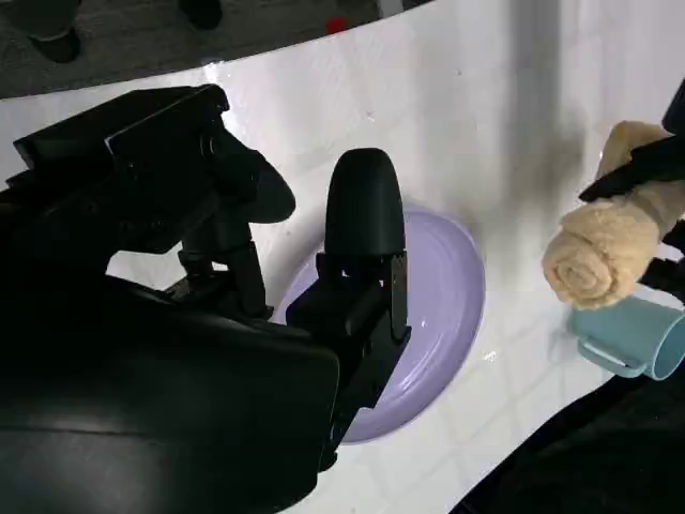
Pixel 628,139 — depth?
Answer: Approx. 29.6 cm
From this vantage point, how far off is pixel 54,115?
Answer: Approx. 21.4 cm
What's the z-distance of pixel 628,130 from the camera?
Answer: Approx. 29.9 cm
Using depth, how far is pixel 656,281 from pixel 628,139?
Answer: Approx. 11.7 cm
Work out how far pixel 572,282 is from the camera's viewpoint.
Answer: Approx. 30.9 cm
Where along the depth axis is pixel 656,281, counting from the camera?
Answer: Approx. 32.7 cm
